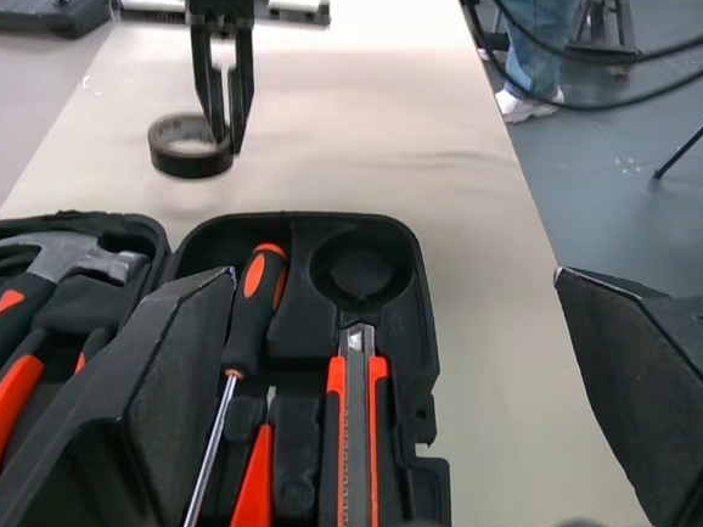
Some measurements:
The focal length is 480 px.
<question>The spot at pixel (138, 381) or the utility knife near (352, 429): which one is nearer the camera?</question>
<answer>spot at pixel (138, 381)</answer>
<question>The spot at pixel (247, 291) or the spot at pixel (386, 486): which one is nearer the camera?</question>
<answer>spot at pixel (386, 486)</answer>
<question>The spot at pixel (266, 503) or the spot at pixel (471, 319): which one is nearer the camera?</question>
<answer>spot at pixel (266, 503)</answer>
<question>how far away is the spot at pixel (141, 292) from the camera in this shot
Answer in centimetres.</question>
<answer>25.2</answer>
<question>Camera-to-spot at pixel (58, 337) range? Answer in centimetres.</question>
<answer>24.1</answer>
